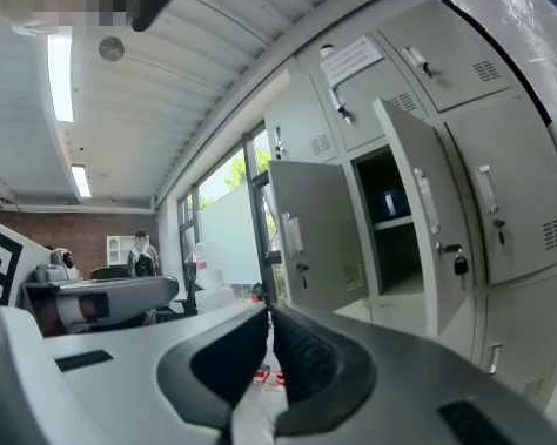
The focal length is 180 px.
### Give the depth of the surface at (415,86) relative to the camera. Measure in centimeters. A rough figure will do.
35cm, roughly.

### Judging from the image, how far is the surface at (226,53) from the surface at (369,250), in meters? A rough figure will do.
Around 1.97m, point to point.

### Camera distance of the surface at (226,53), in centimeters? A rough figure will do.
122cm from the camera.

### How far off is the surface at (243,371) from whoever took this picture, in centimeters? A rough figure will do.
Its depth is about 8cm.

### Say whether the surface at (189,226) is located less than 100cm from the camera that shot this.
No.

